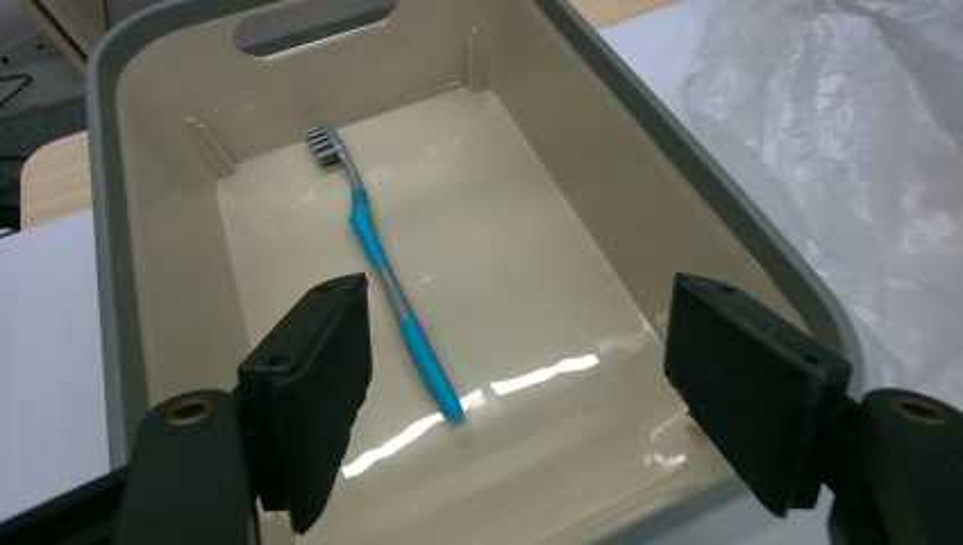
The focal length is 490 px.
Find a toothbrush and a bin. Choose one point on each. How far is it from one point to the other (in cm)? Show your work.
Toothbrush: pixel (330, 151), depth ≈ 27.0 cm
Bin: pixel (553, 198), depth ≈ 26.3 cm
Difference in the image plane ≈ 12.4 cm
Depth difference = 27.0 - 26.3 = 0.7 cm
Total distance = √(difference in the image plane² + depth difference²) = √(12.4² + 0.7²) = 12.4 cm
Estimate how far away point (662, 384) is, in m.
0.21
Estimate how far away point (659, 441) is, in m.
0.20
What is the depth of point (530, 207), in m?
0.26
